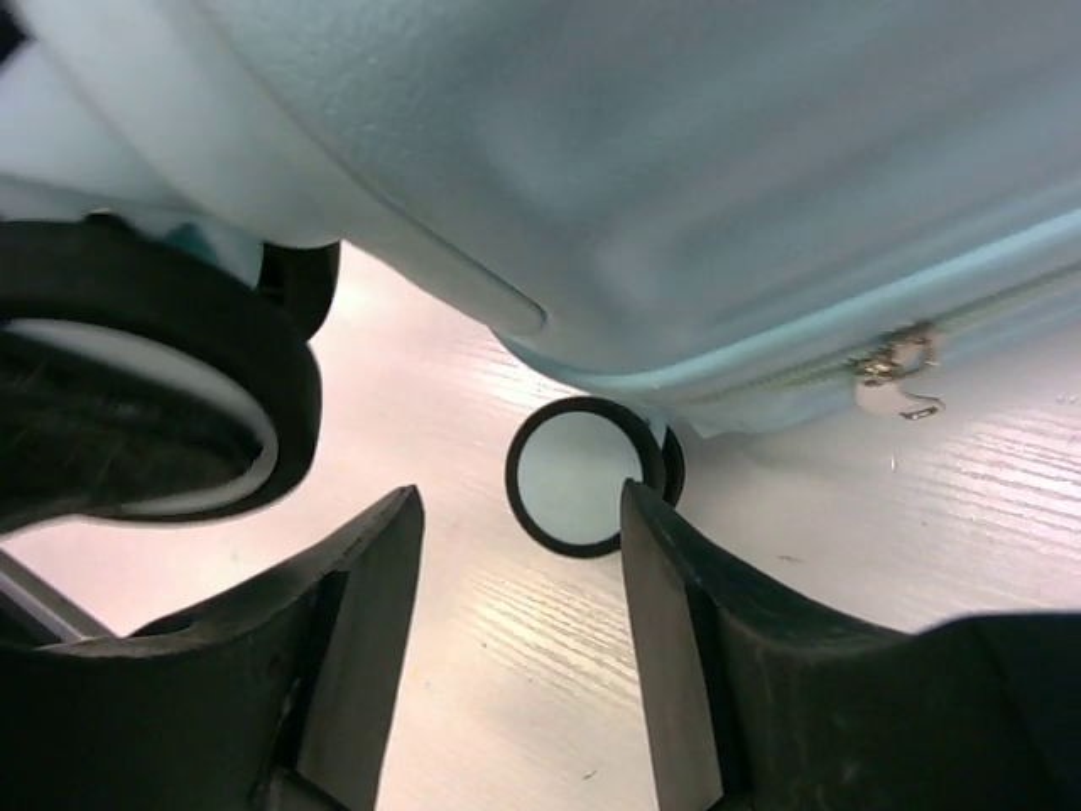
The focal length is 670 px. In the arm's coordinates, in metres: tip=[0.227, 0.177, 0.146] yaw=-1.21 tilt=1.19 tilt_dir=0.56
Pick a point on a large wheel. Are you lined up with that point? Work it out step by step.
Large wheel: at (154, 408)
Going straight down, the gripper lands at: (517, 495)
Error right in the picture ~ -0.006 m
Error up in the picture ~ 0.001 m
Picture right, in the arm's axes = (cos(yaw), sin(yaw)) = (cos(-1.21), sin(-1.21)) = (0.353, -0.936)
Picture up, in the arm's axes = (-sin(yaw), cos(yaw)) = (0.936, 0.353)
Move = error right * picture right + error up * picture up = -0.006 * (0.353, -0.936) + 0.001 * (0.936, 0.353) = (-0.001, 0.006) m
New position = tip + move = (0.227, 0.177) + (-0.001, 0.006) = (0.226, 0.183) m
Distance to move = sqrt((-0.001)**2 + 0.006**2) = 0.006 m
Lined up (within 0.02 m)? 0.006 < 0.02, so yes
